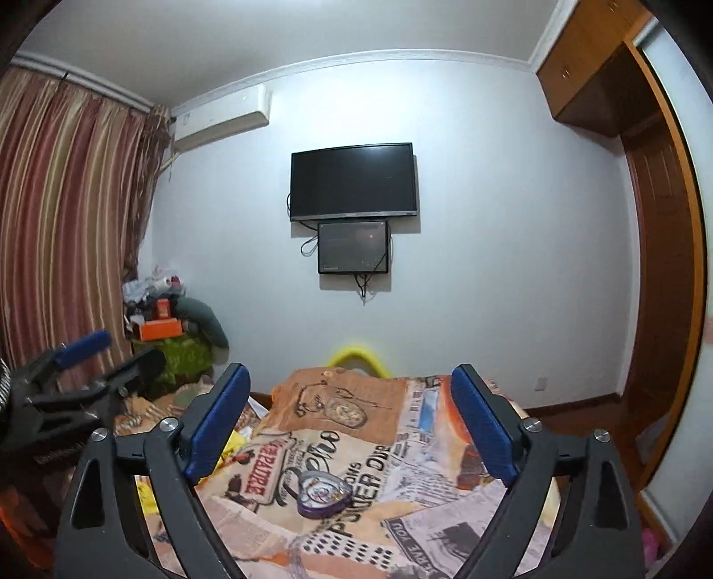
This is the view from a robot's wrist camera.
Input: From the camera, how far is the spot at (362, 63) in cm? Answer in JSON.
Output: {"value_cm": 144}
Input: does the camera sit more than 90 cm from the spot at (211, 209)
Answer in JSON.
Output: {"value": true}
Input: In three-dimensional space, how far apart are the spot at (280, 224) and the spot at (219, 99) in cm? Answer in JSON.
Output: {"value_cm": 118}
